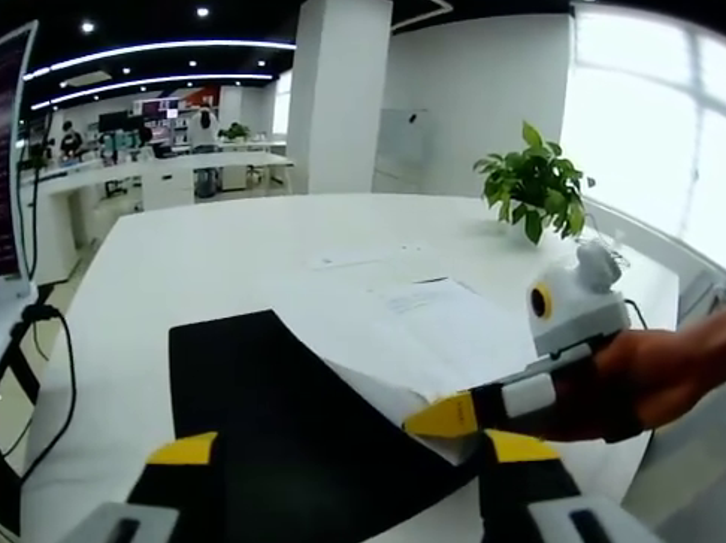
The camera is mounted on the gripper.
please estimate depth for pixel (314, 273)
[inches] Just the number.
21.5

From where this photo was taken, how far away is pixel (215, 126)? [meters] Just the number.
3.833

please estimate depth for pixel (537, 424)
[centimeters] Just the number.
17.1

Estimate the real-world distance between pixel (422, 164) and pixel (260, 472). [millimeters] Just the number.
3514

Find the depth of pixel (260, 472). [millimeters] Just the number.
206

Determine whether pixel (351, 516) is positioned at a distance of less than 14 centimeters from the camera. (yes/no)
No.

